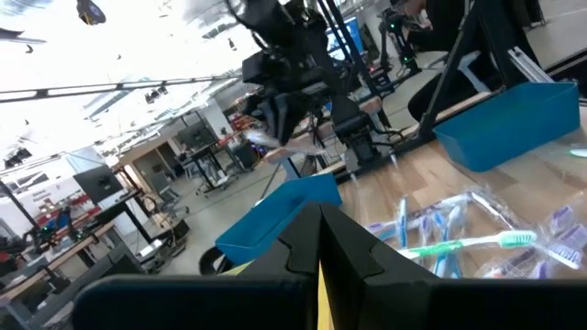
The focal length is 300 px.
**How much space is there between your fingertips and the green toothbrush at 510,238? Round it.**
30 cm

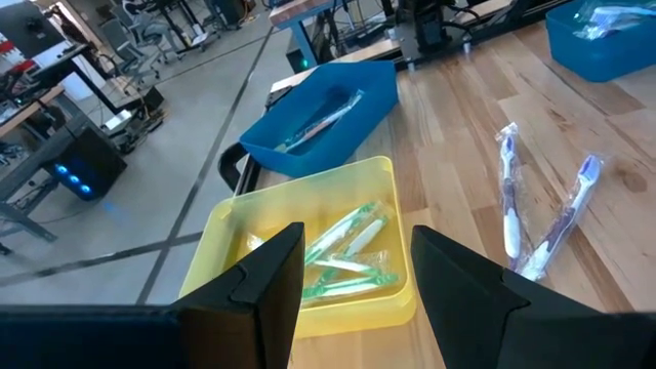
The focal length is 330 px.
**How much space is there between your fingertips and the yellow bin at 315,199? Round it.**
35 cm

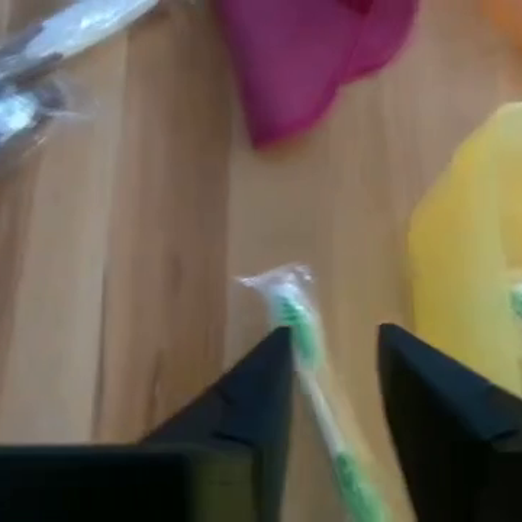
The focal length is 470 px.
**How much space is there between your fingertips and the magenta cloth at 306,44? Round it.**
14 cm

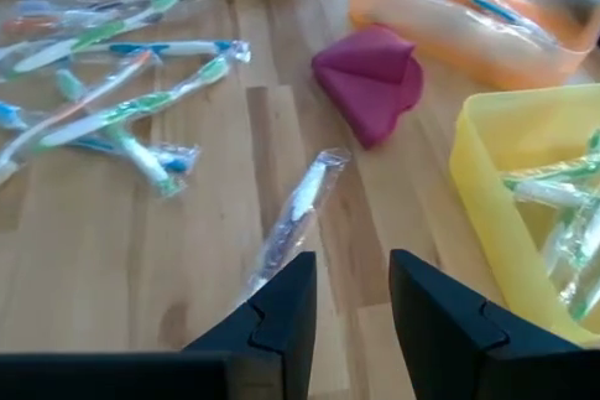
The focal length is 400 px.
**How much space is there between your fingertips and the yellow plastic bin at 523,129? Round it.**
29 cm

